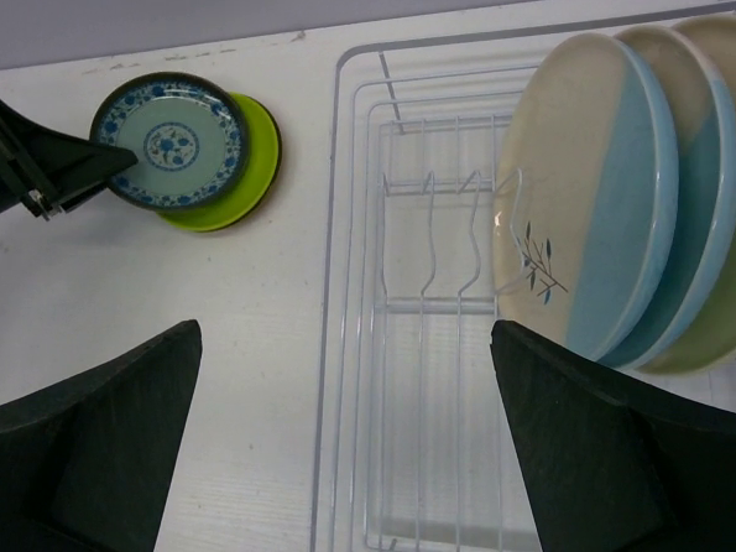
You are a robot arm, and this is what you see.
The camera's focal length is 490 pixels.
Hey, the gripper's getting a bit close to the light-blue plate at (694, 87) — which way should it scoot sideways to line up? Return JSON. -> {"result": "right"}
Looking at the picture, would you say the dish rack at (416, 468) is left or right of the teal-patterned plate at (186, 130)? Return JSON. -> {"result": "right"}
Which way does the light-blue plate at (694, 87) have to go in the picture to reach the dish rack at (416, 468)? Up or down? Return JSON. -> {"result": "down"}
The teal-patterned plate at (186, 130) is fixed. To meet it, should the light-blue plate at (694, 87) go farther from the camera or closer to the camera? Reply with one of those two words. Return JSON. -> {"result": "farther"}
